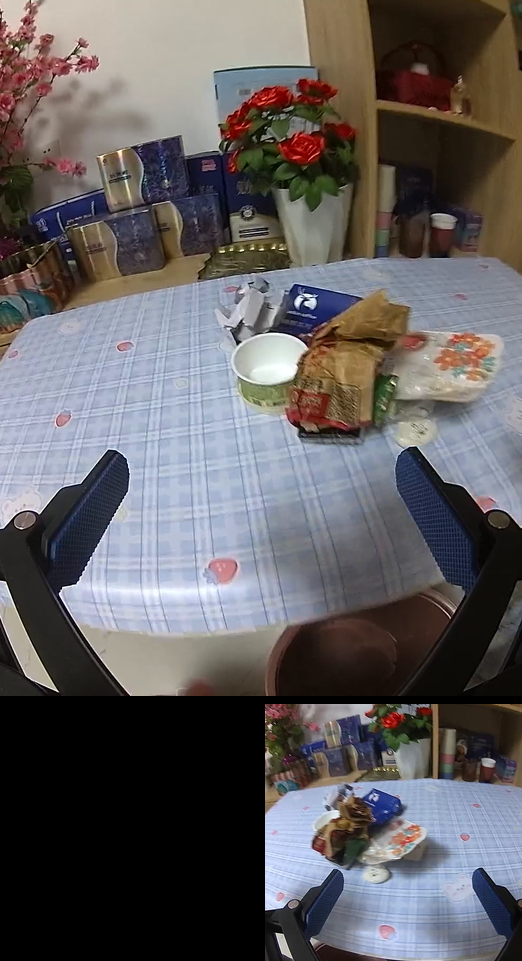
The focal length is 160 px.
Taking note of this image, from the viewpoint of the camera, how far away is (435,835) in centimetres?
37.8

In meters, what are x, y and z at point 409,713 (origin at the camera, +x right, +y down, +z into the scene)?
(0.057, -0.511, 0.549)

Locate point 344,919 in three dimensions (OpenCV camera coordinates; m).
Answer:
(-0.090, 0.153, 0.245)

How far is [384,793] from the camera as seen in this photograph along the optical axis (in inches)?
18.52

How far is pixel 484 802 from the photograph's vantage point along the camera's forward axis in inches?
18.26

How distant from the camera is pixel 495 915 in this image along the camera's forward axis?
0.069m

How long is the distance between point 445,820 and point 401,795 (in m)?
0.188

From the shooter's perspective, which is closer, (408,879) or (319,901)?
(319,901)

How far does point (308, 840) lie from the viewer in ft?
1.354

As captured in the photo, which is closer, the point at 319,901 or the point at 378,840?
the point at 319,901

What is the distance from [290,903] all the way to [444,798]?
1.669ft

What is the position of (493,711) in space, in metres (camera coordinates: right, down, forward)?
(0.531, -0.665, 0.559)

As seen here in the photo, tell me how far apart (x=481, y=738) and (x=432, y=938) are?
0.907 meters

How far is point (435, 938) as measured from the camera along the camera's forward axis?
20.6 cm

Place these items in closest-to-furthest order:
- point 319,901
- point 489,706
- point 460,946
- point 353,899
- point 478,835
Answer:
point 319,901 → point 460,946 → point 353,899 → point 478,835 → point 489,706

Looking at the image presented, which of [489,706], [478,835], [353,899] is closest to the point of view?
[353,899]

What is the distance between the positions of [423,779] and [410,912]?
0.518 m

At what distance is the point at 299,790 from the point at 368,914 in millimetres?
825

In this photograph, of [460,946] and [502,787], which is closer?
[460,946]

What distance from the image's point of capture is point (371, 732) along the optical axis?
74.7 centimetres

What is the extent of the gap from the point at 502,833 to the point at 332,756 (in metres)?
0.869

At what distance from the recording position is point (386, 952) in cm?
20.6

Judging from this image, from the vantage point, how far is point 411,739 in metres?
0.516
